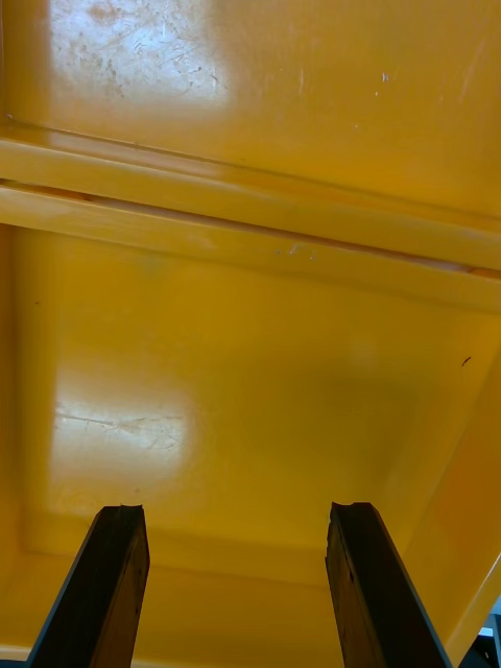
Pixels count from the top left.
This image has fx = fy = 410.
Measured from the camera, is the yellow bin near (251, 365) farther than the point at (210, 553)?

no

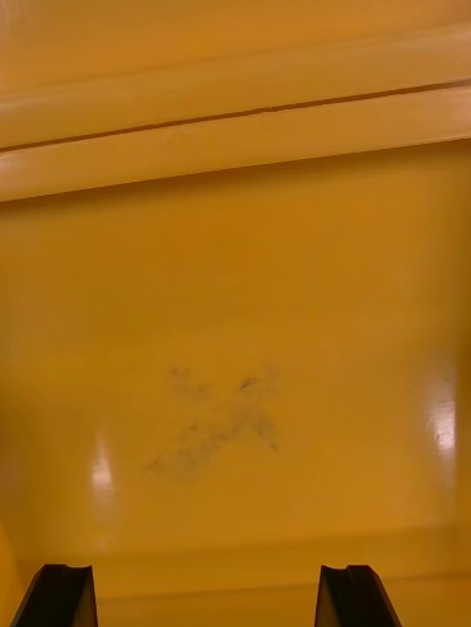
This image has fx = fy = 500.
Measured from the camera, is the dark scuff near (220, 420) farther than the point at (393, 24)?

yes

